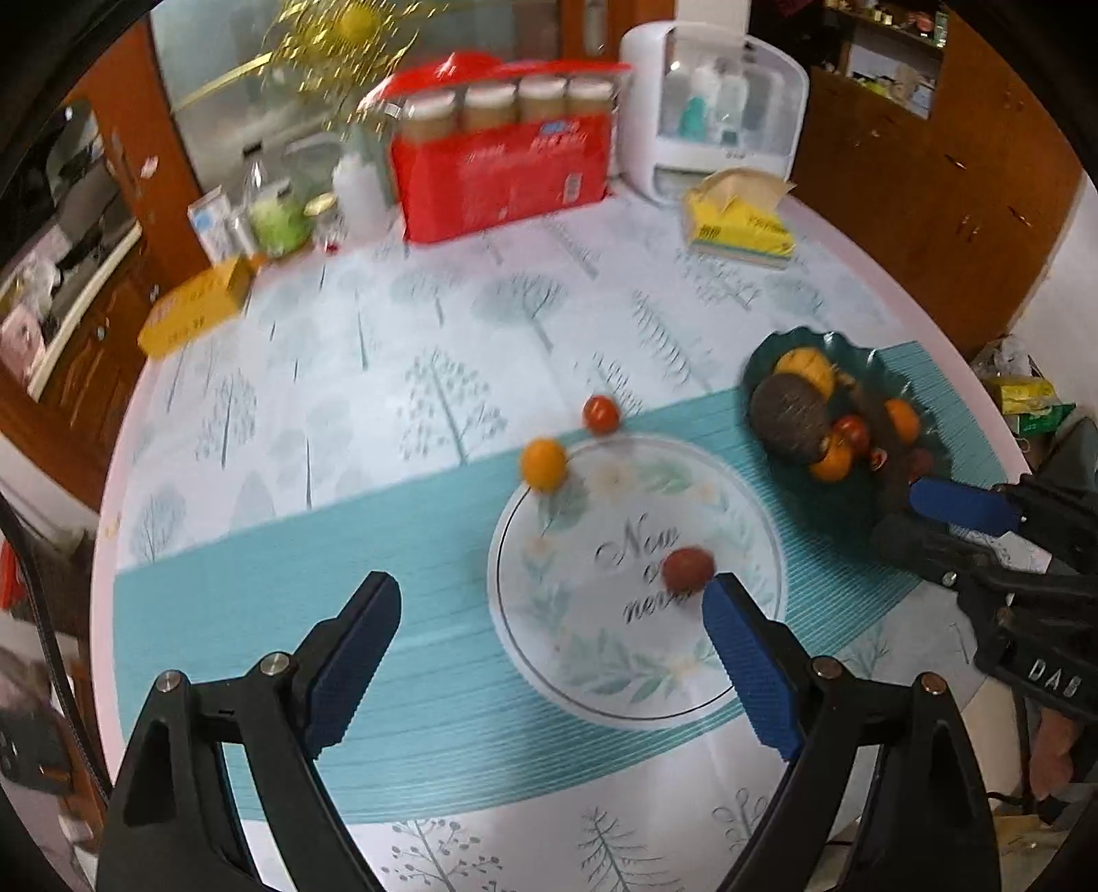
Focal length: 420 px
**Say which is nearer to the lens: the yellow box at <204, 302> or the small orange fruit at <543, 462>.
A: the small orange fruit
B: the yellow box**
A

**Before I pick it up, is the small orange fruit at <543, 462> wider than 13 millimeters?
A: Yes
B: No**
A

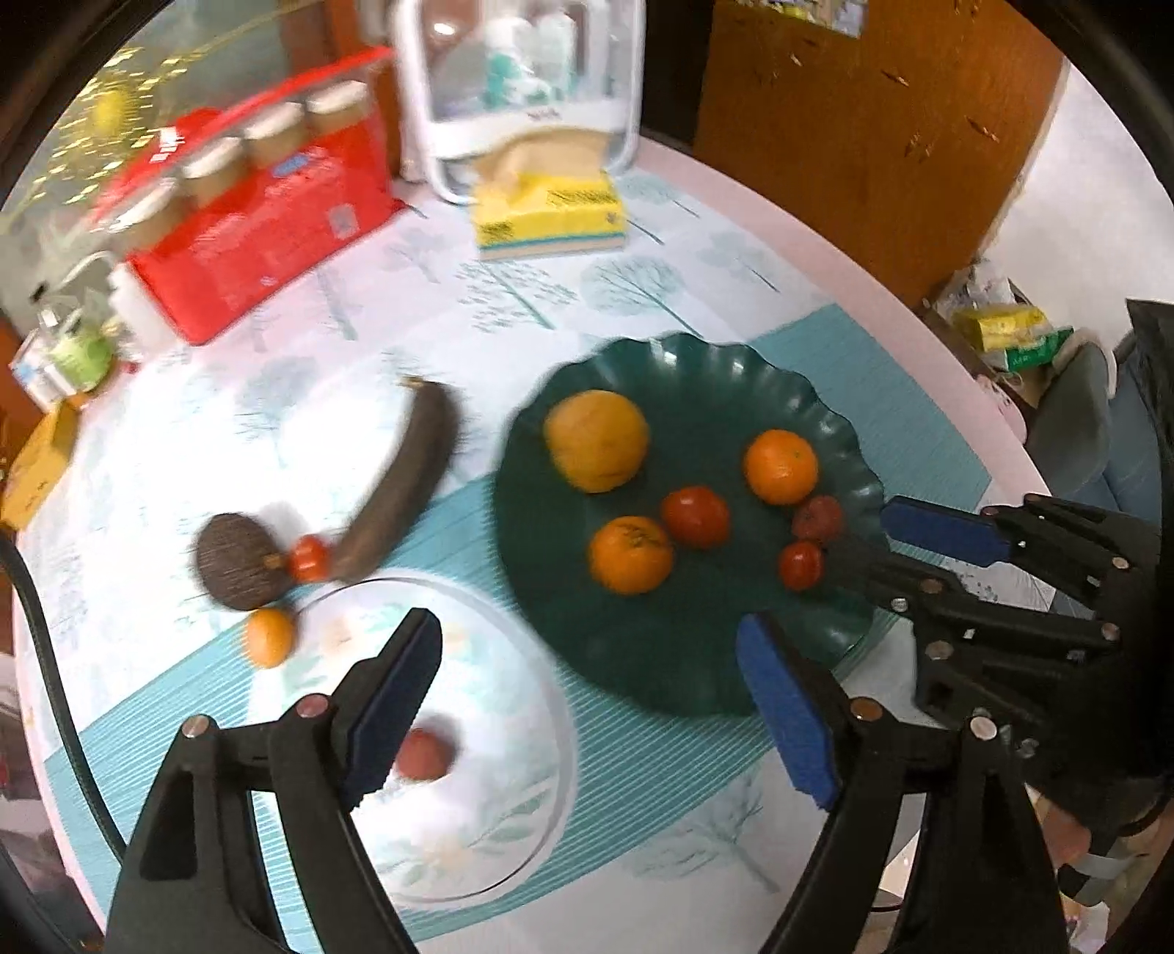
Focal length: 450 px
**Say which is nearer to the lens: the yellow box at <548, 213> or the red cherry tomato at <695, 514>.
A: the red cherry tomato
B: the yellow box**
A

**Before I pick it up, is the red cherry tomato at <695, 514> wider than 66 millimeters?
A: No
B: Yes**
A

